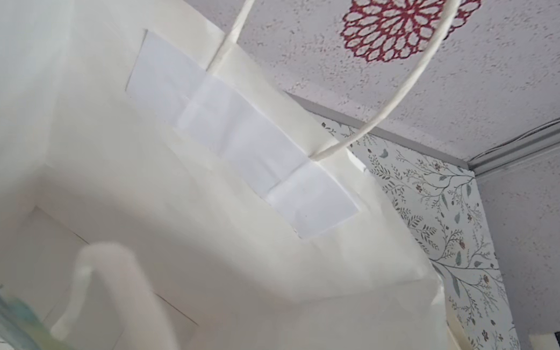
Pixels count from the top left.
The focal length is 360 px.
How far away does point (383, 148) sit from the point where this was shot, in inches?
It's 28.5 inches away.
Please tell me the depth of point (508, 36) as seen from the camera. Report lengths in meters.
Somewhere near 0.640 meters.
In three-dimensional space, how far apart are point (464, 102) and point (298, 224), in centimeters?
Estimated: 65.1 centimeters.
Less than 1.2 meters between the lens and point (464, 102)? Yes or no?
Yes
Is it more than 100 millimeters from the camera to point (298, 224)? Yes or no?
Yes
